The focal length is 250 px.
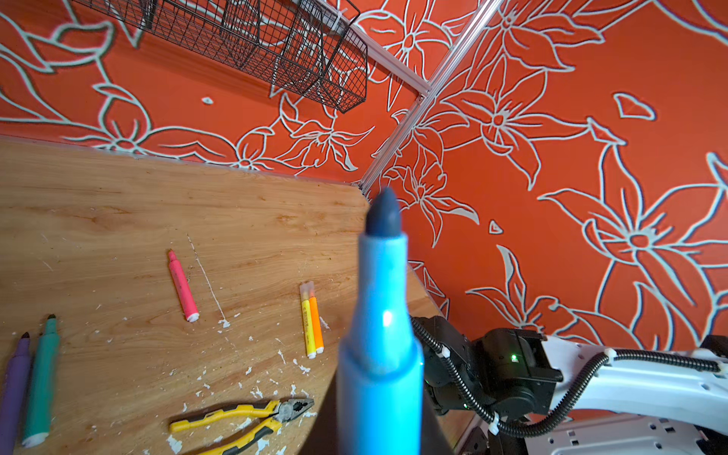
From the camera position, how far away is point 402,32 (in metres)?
0.650

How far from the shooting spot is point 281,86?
0.583 meters

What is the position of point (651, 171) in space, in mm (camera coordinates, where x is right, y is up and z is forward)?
(577, 91, 523)

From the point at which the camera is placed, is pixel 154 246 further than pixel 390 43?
No

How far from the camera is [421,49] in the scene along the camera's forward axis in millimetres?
721

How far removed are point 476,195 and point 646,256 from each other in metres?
0.373

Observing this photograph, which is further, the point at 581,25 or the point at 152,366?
the point at 581,25

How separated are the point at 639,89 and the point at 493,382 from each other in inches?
25.45

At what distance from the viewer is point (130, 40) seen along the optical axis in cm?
41.4

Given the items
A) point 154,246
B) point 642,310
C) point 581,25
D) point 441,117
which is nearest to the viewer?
point 154,246

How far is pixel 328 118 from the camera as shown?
0.728 metres

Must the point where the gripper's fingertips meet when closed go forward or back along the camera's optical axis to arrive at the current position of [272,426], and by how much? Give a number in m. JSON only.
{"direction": "back", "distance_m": 0.031}

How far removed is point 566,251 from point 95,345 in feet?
2.840

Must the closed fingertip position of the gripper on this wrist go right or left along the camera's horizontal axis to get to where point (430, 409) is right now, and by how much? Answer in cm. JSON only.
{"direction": "right", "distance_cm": 1.6}

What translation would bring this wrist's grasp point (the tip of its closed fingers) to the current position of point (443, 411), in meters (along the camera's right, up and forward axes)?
(0.024, -0.007, -0.013)

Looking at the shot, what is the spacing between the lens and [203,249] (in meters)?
0.459

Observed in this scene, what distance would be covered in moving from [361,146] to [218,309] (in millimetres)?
636

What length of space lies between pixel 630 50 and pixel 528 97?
0.629 feet

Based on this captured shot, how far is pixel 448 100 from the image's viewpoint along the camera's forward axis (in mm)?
810

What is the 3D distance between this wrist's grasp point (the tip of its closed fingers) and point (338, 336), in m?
0.446

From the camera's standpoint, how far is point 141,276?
1.237 feet

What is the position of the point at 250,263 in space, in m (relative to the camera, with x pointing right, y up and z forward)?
(-0.233, -0.081, 0.495)

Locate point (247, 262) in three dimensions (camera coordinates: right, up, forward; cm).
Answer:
(-23.7, -8.0, 49.4)

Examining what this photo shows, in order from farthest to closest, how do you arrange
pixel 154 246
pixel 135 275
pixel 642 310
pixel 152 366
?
1. pixel 642 310
2. pixel 154 246
3. pixel 135 275
4. pixel 152 366

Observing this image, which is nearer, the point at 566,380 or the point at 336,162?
the point at 566,380

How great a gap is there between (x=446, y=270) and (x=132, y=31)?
0.869 metres

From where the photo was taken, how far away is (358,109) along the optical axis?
759 mm
